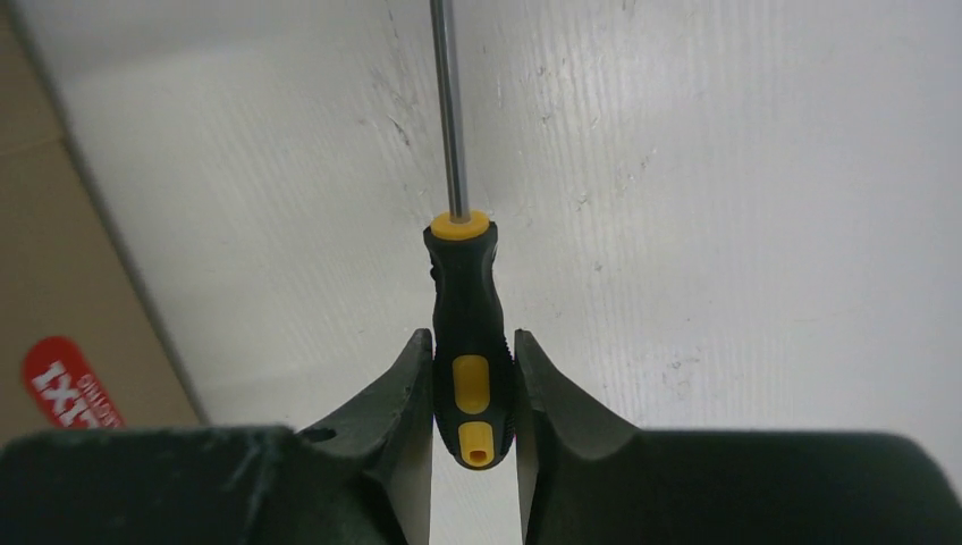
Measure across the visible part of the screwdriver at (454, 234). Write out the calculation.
Real span ≈ 1.8 cm
Endpoints: (424, 236), (497, 232)
Span in pixels = sqrt((497 - 424)^2 + (236 - 232)^2) = 73 px
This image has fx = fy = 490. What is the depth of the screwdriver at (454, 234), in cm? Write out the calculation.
Depth = focal length * real span / span in pixels = 490 * 1.8 / 73 = 12.1 cm
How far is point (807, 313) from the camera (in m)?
0.250
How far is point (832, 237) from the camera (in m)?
0.229
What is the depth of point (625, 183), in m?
0.216
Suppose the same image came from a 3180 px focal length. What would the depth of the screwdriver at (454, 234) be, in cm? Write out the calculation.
Depth = focal length * real span / span in pixels = 3180 * 1.8 / 73 = 78.4 cm
